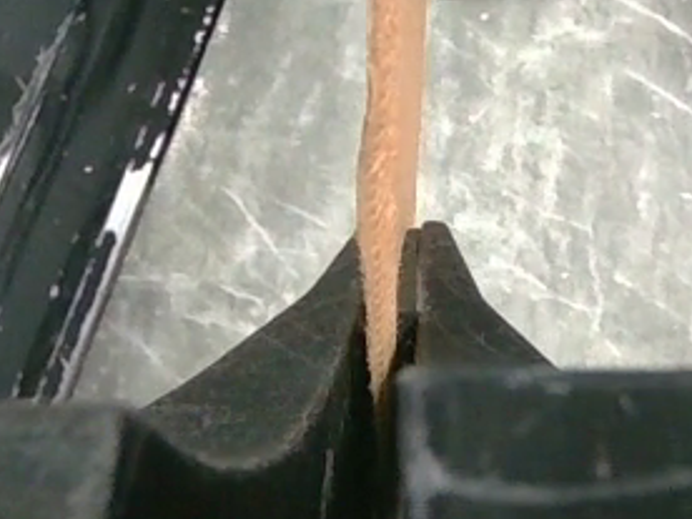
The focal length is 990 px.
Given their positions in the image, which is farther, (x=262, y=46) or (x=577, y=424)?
(x=262, y=46)

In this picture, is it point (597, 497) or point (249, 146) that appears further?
point (249, 146)

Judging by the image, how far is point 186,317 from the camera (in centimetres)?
43.1

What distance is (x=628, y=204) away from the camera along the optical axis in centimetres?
41.9

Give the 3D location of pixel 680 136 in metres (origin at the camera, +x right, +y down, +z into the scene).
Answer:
(0.148, -0.053, 0.421)

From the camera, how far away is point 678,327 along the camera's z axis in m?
0.409

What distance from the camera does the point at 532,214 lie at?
0.423 m

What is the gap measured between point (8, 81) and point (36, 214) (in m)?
0.063

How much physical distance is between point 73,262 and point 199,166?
0.217ft

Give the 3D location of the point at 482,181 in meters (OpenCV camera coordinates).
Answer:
(0.060, -0.034, 0.427)

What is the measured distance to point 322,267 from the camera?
428 millimetres

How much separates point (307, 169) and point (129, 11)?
11.3cm

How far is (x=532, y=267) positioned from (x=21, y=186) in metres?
0.225

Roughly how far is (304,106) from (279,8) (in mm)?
50

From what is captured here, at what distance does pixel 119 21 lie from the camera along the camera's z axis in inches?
17.87

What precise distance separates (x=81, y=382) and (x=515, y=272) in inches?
7.32

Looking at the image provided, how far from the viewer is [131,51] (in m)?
0.452

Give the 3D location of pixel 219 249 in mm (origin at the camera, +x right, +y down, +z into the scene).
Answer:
(-54, -5, 434)

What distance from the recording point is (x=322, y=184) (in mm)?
435

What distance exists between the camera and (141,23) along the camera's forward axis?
1.487ft
